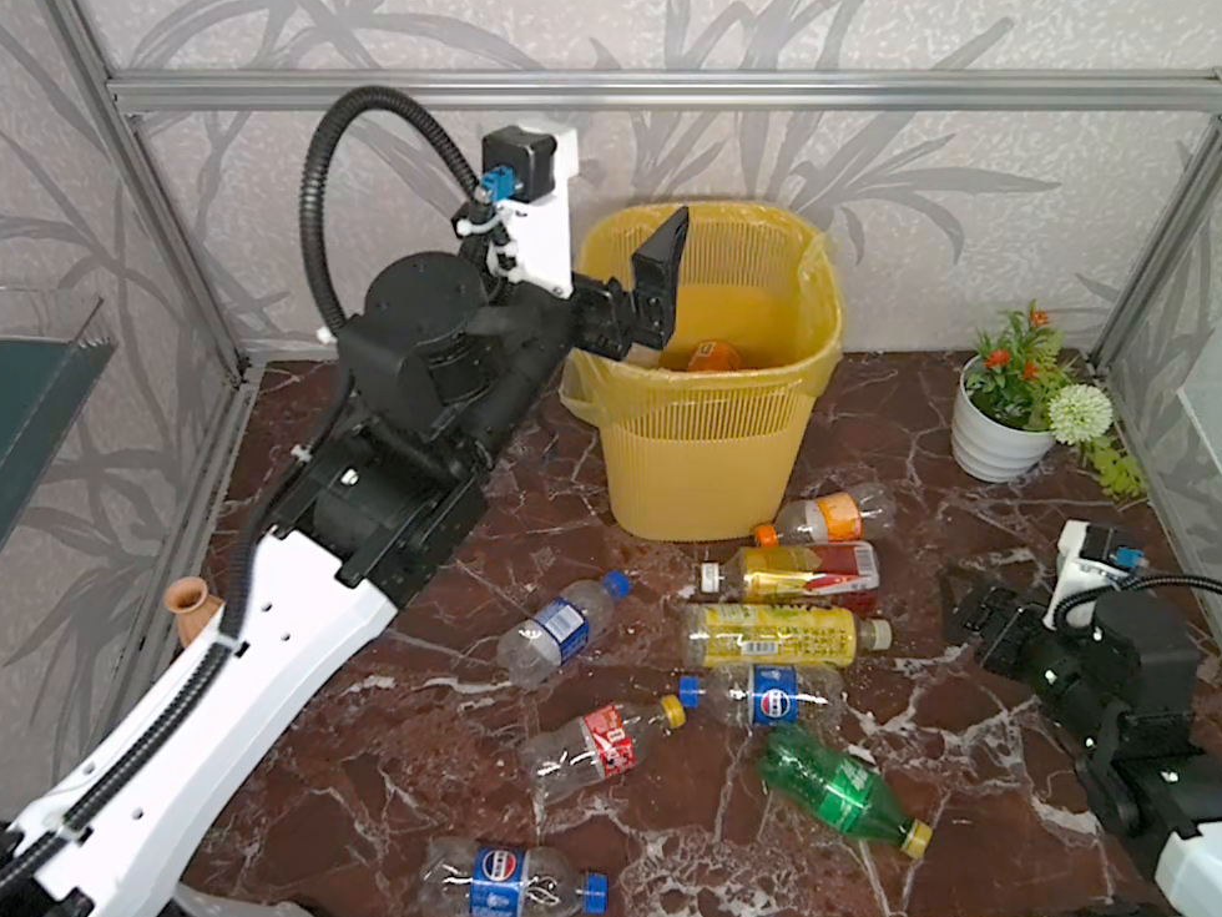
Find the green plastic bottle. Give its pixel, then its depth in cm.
(846, 790), 81.1 cm
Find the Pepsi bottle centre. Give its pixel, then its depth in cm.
(752, 695), 87.3 cm
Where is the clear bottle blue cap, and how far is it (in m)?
(556, 631), 0.916 m
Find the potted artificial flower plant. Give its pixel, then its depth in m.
(1024, 392), 1.000 m
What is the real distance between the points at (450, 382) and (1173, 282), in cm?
104.0
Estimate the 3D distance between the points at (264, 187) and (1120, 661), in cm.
98.7
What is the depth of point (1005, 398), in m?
1.043
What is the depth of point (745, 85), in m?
0.967
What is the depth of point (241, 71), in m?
0.957
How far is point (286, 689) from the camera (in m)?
0.438
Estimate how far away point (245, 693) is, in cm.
42.1
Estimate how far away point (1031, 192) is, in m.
1.087
